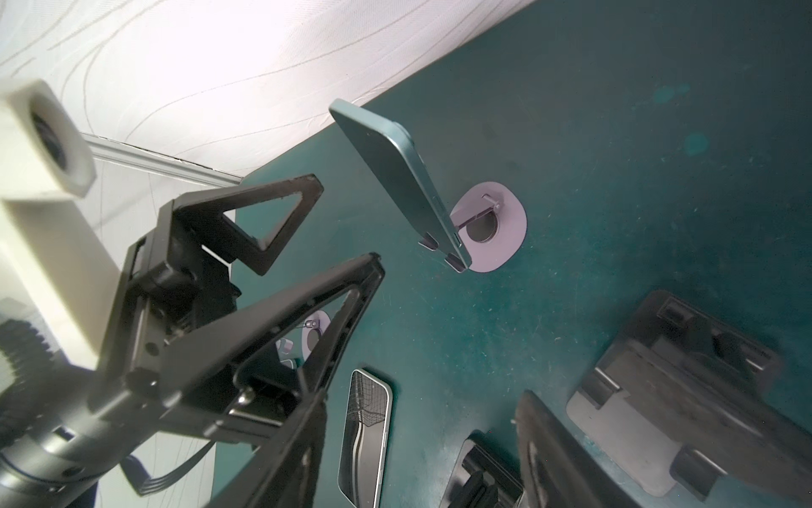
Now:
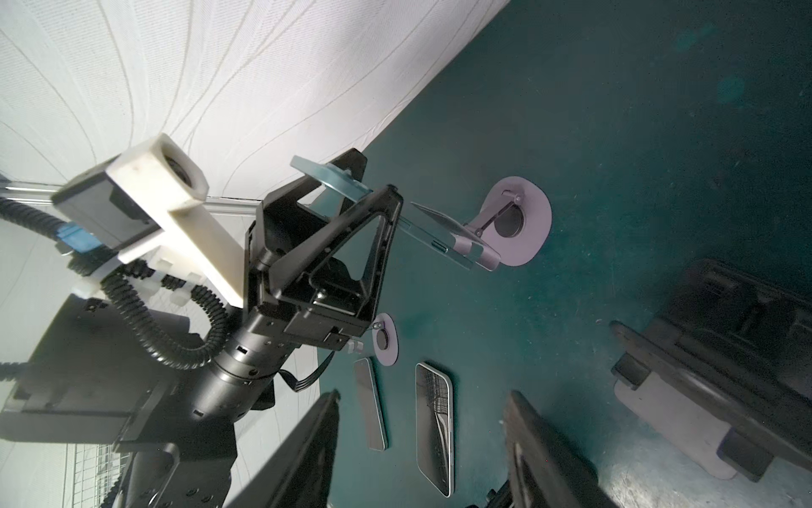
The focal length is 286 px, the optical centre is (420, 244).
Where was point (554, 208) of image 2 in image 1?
[529, 223]
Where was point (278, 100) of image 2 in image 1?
[233, 42]
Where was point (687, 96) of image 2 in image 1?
[660, 143]
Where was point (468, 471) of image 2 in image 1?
[398, 490]
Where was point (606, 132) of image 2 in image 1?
[585, 160]
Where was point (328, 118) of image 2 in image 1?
[290, 82]
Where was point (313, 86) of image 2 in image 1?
[282, 39]
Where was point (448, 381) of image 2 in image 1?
[388, 390]
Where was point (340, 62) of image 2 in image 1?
[321, 21]
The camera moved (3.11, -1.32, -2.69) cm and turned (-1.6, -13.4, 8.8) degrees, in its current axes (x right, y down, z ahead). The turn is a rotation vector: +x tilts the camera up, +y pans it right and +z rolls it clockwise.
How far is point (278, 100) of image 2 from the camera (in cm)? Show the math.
Same point in image 1: (233, 42)
Lens distortion: small, but non-square pixels can throw off triangulation
Depth by eye ≈ 41.7 cm
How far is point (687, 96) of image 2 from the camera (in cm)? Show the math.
Same point in image 1: (660, 143)
Lens distortion: small, but non-square pixels can throw off triangulation
Depth by eye ≈ 19.4 cm
